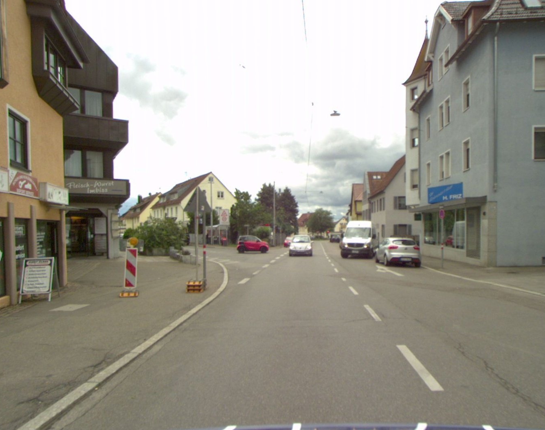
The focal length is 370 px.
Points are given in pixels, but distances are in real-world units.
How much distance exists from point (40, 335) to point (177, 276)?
30.7ft

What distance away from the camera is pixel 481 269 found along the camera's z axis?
1614cm

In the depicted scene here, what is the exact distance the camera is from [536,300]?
897cm

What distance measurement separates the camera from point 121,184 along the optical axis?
18.4 metres

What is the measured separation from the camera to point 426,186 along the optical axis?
25.6 metres

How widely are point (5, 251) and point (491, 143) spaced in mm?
17555

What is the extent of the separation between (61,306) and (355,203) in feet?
234

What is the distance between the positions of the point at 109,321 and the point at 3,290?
295 centimetres

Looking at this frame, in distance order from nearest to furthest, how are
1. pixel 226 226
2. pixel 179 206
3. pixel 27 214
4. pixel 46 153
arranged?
pixel 27 214 < pixel 46 153 < pixel 226 226 < pixel 179 206

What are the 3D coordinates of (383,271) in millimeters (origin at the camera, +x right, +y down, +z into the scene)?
(5093, 2566, 16305)

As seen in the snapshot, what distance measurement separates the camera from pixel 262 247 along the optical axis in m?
32.1

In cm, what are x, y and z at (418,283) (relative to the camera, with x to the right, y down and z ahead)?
(502, 236, 1220)

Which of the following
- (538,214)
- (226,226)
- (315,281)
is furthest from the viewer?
(226,226)

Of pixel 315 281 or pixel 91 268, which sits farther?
pixel 91 268

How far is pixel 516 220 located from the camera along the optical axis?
15.6 meters

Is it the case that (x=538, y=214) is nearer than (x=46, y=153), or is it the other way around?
(x=46, y=153)

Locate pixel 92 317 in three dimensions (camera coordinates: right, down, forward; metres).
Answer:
(-3.70, 2.15, 7.87)

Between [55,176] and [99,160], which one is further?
[99,160]

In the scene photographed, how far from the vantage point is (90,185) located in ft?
58.3

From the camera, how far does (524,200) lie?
51.1 ft

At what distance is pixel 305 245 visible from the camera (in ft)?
90.4

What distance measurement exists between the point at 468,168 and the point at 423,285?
10.1 m

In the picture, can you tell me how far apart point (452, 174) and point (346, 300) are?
1465 cm
